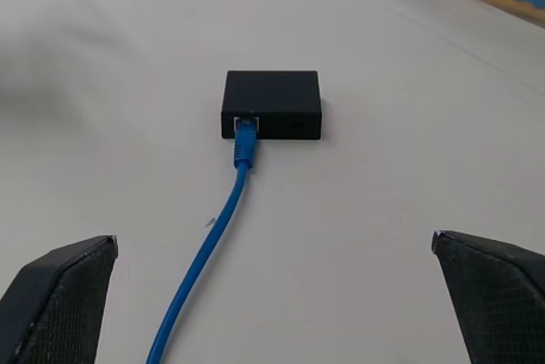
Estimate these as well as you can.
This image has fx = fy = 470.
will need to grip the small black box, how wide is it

2.1 inches

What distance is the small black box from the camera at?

10.3 inches

